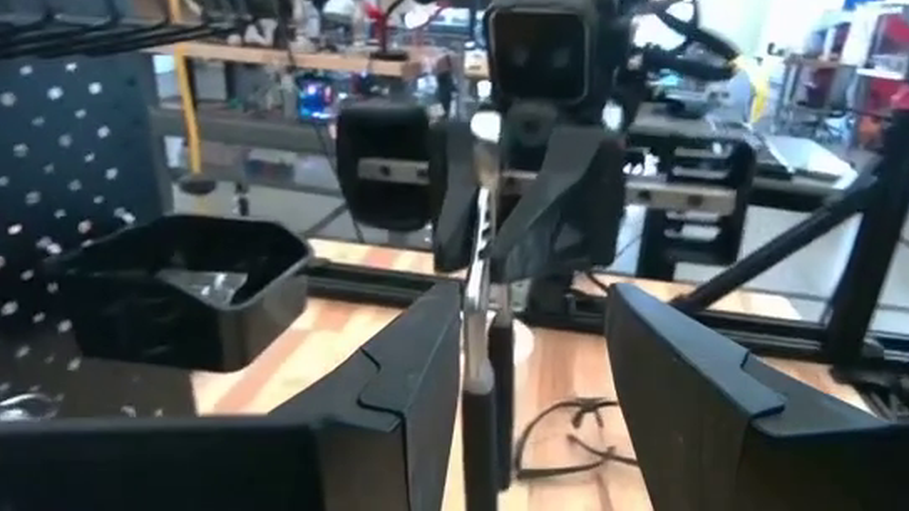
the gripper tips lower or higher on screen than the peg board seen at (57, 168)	lower
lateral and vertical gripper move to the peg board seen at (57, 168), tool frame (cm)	25 to the left, then 2 down
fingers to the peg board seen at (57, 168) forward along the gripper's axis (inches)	7
